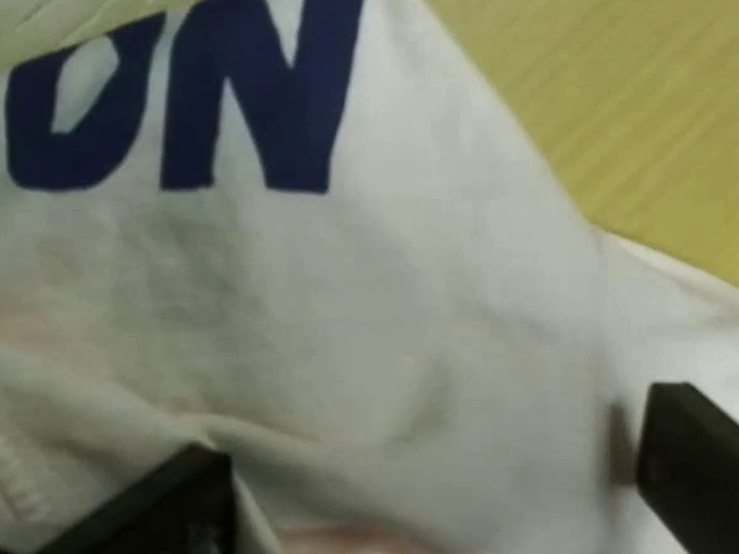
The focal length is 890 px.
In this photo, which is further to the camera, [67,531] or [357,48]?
[357,48]

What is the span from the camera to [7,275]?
14.5 cm

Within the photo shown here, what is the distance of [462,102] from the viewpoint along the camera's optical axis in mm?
166

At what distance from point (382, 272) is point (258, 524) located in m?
0.048

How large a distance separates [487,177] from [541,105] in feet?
0.173

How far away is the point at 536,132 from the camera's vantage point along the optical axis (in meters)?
0.212

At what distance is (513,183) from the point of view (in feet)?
0.554

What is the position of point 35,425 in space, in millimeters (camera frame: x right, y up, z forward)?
(-54, -24, 139)

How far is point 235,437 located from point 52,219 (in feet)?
0.157

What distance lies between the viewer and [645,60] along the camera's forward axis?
223 millimetres

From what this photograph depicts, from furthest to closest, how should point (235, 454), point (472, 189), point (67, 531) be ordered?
point (472, 189) → point (235, 454) → point (67, 531)

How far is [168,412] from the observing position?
0.149 meters

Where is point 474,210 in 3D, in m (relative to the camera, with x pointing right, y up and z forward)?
(0.018, 0.012, 0.166)

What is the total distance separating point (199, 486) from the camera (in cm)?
13.2

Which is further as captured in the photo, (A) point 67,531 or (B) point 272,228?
(B) point 272,228

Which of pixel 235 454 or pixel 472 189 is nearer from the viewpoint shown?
pixel 235 454

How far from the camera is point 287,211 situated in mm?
152

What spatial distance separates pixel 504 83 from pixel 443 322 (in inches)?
2.81

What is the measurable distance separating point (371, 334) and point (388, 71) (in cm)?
4.6

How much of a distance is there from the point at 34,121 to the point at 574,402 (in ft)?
0.354

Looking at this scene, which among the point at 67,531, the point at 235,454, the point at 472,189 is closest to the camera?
the point at 67,531

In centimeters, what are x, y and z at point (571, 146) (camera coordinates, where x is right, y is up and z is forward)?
(4.6, 3.0, 21.6)

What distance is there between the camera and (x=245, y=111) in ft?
0.500
